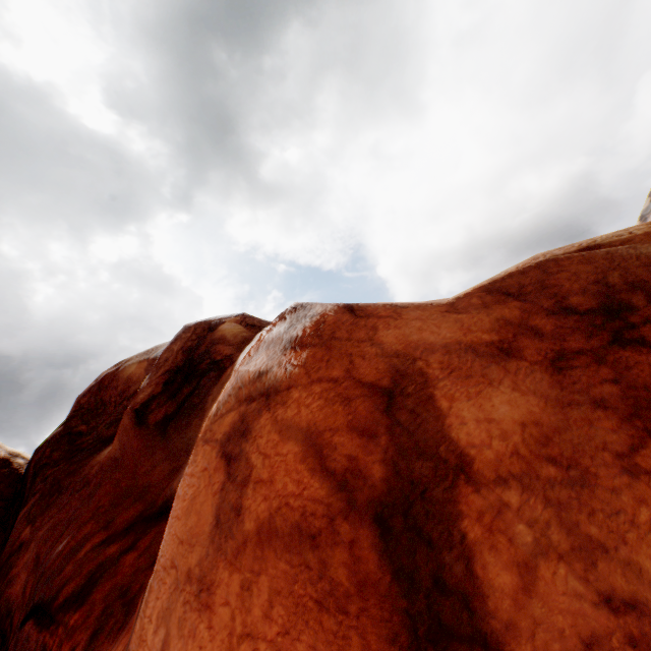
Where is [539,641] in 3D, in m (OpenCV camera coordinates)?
(1.09, 1.61, 1.66)

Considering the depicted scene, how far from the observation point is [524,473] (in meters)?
2.41

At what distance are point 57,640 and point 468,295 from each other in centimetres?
693

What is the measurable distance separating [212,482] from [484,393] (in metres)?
2.77

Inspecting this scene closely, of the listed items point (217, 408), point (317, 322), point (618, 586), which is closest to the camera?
point (618, 586)

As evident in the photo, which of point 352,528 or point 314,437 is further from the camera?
point 314,437

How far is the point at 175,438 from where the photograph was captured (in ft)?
20.6

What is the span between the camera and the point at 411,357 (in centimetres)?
346

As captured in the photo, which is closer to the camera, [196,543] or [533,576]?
[533,576]

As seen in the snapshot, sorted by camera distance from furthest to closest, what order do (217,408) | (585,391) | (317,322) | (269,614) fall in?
(317,322) → (217,408) → (585,391) → (269,614)

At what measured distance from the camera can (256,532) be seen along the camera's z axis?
2.56 metres

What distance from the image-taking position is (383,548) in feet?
6.51

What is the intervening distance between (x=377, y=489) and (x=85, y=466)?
8.49 meters

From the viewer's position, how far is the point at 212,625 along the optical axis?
2.36 m

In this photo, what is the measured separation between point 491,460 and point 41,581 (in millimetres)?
6695

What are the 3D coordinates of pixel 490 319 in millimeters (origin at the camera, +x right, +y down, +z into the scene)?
(2033, -69, 4004)

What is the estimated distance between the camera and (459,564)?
1.93 m

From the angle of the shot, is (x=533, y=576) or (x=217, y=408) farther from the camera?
(x=217, y=408)

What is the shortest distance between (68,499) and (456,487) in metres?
8.19

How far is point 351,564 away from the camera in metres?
2.00

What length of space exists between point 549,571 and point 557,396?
184 cm

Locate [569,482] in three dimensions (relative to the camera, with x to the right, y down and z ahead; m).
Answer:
(1.81, 1.17, 2.41)

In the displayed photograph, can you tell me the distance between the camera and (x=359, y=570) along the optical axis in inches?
76.9
